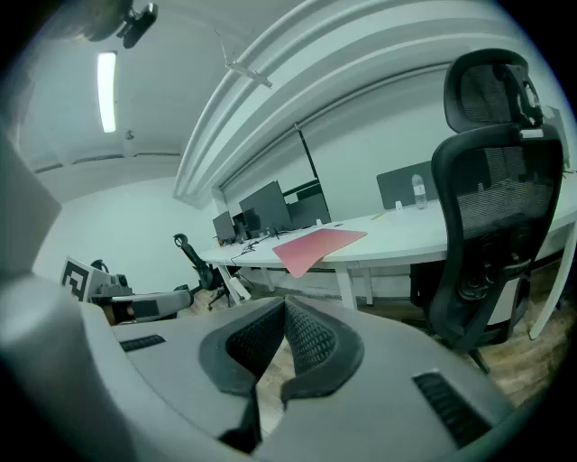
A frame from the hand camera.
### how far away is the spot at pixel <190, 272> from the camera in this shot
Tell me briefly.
It's 2.32 meters away.

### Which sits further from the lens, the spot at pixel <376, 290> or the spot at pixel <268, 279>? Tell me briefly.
The spot at pixel <268, 279> sits farther back.

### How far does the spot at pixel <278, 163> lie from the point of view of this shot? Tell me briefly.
1.50 meters, roughly.

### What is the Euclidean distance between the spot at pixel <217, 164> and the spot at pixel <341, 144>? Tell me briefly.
roughly 1.78 meters

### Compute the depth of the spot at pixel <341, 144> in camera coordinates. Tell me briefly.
The spot at pixel <341, 144> sits about 1.05 meters away.

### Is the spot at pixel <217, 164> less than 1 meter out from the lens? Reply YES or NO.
NO

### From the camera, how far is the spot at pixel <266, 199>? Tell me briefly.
Around 1.16 meters.

